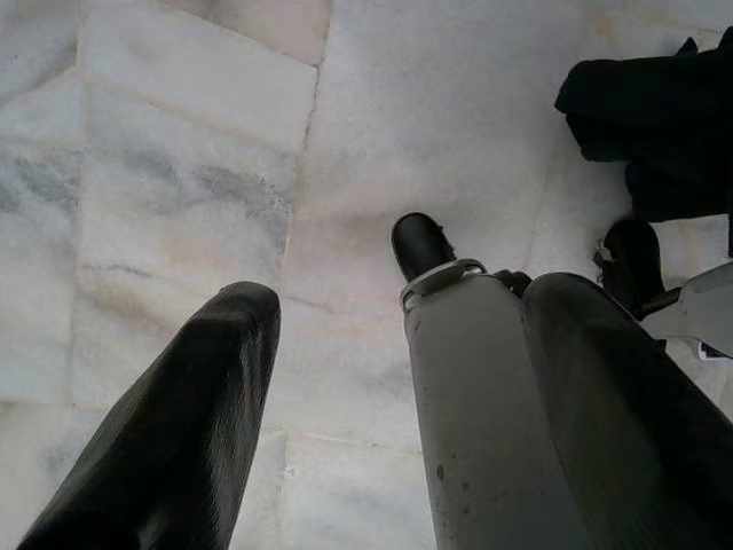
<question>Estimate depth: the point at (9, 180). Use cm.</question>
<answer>about 60 centimeters</answer>
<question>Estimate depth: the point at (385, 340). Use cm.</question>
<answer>about 63 centimeters</answer>
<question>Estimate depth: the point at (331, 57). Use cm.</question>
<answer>about 58 centimeters</answer>
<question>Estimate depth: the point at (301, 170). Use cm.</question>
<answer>about 60 centimeters</answer>
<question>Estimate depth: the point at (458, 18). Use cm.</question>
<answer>about 58 centimeters</answer>
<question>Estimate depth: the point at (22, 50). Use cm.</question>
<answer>about 58 centimeters</answer>
